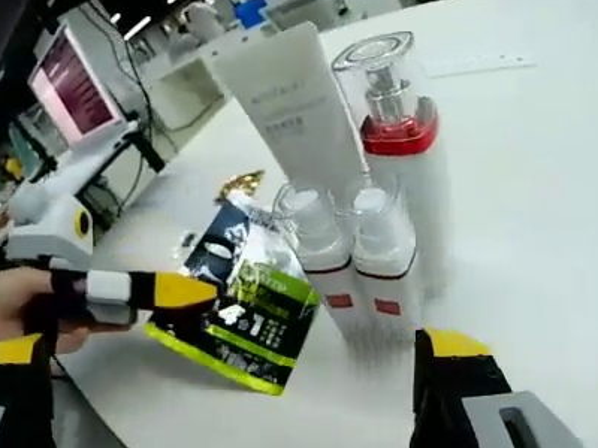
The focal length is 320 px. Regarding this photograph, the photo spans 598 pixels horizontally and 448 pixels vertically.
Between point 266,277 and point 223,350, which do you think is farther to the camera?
point 266,277

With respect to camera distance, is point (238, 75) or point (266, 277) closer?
point (238, 75)

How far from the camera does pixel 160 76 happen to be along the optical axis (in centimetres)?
309.7

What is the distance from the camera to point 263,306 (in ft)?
0.802

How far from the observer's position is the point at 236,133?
2.004 feet

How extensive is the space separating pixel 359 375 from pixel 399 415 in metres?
0.042

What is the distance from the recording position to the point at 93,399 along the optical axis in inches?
9.79

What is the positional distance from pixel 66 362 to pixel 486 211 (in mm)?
504

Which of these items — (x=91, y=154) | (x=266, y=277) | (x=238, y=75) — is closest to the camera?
(x=238, y=75)

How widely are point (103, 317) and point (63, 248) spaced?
6.6 centimetres

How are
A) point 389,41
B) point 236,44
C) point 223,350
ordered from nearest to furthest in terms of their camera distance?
point 389,41 < point 223,350 < point 236,44

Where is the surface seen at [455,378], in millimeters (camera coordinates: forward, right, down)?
(76, 47, 44)

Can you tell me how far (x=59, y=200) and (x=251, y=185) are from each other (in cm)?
26.0

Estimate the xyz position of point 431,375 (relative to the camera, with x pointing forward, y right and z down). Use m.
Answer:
(0.084, 0.043, 0.046)

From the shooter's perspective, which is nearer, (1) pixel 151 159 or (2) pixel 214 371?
(2) pixel 214 371

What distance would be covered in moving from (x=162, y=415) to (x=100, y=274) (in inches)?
5.36

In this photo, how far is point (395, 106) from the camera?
13.5 centimetres

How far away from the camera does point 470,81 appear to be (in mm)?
380

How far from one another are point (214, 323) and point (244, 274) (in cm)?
4.7

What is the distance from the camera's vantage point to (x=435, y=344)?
3.92 inches

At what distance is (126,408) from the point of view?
0.232 m

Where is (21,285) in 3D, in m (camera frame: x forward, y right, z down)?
(0.174, -0.212, 0.055)

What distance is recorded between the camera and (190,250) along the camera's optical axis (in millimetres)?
383
